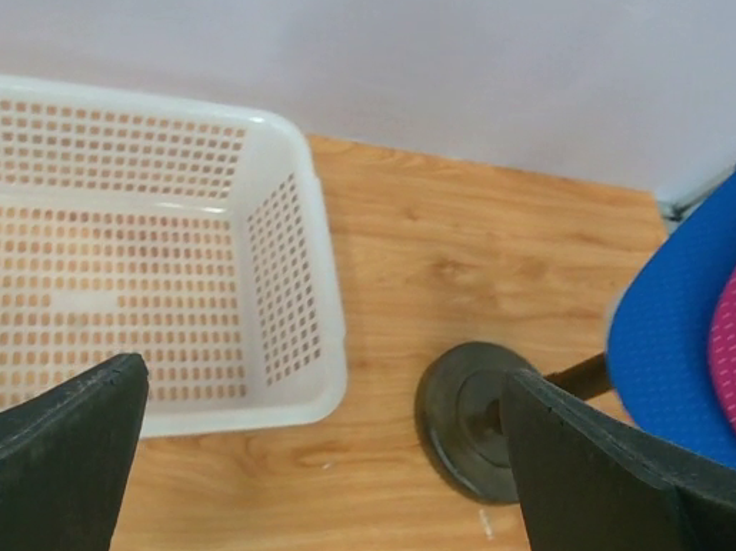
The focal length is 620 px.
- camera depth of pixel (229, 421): 15.3 inches
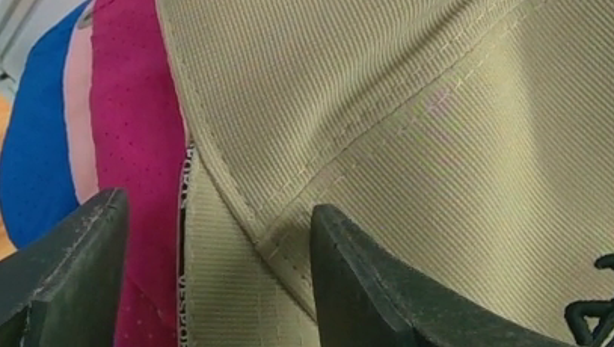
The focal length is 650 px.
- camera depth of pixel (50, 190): 7.3 inches
